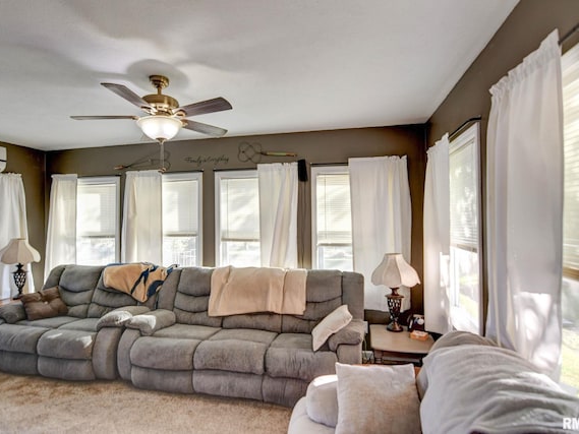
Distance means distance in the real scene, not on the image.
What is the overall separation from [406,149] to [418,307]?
1818 millimetres

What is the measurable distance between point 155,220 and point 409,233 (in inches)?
128

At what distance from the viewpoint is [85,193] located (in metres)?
4.58

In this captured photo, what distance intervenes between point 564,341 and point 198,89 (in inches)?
109

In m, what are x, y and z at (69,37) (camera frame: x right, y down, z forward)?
(-1.28, -1.05, 1.81)

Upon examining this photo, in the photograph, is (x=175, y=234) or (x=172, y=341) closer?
(x=172, y=341)

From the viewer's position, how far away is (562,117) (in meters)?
1.20

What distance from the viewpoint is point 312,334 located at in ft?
9.03

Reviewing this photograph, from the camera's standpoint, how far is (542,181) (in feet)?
4.22

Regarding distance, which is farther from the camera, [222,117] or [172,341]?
[222,117]

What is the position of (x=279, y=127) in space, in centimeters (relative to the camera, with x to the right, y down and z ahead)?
(-12, -106, 374)

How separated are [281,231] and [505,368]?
2824 mm

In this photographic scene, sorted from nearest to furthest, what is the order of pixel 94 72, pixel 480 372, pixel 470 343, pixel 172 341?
pixel 480 372 < pixel 470 343 < pixel 94 72 < pixel 172 341

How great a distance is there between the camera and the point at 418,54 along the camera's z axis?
83.4 inches

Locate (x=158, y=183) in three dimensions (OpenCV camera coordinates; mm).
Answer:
(-1793, -458, 4268)

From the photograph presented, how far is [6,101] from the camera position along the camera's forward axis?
9.08 ft

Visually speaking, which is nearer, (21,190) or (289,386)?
(289,386)

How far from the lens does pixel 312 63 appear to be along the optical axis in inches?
87.3

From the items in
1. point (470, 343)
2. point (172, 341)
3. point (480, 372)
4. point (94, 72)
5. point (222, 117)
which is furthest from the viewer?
point (222, 117)

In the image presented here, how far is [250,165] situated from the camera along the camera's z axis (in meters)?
4.06

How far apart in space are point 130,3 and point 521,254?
7.25 ft

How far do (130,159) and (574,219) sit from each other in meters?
4.70

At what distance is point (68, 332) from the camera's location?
2.98 m
